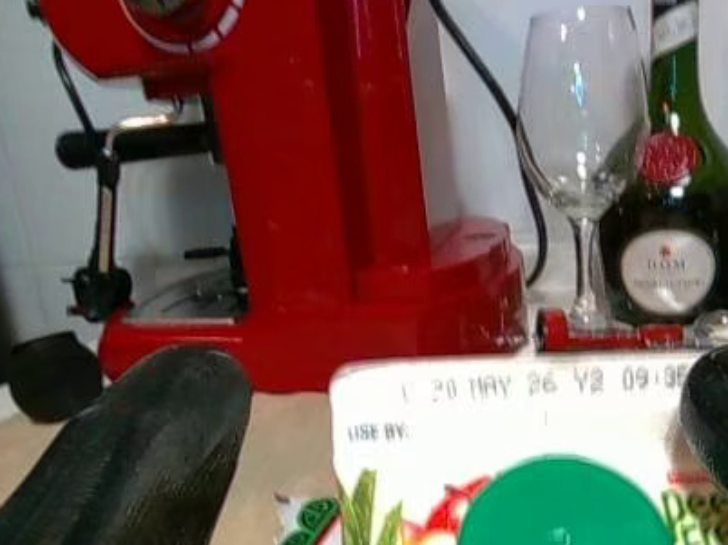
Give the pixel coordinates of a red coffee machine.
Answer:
(272,124)

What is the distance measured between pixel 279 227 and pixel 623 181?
0.657 feet

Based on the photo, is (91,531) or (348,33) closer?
(91,531)

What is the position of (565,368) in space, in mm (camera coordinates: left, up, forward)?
(-32, -15, 112)

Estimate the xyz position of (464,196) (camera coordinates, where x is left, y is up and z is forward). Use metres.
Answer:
(-0.074, 0.056, 0.539)

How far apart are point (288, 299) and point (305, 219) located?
1.82 inches

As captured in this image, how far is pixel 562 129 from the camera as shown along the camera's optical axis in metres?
0.42

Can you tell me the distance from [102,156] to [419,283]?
21.4 cm

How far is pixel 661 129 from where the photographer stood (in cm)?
42.7

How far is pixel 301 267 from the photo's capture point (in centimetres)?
40.3

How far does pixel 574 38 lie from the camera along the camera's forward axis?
402 mm

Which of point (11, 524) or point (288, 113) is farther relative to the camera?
point (288, 113)

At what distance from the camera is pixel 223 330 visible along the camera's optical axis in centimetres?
43.0

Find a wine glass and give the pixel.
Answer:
(578,105)

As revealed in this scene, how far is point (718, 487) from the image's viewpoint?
0.10m

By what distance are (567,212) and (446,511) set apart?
1.140 feet

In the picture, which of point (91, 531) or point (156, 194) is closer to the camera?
point (91, 531)

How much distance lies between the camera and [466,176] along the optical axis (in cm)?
53.8

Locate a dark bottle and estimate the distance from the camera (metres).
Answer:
[680,162], 0.420 metres

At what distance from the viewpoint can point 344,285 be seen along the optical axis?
397 millimetres
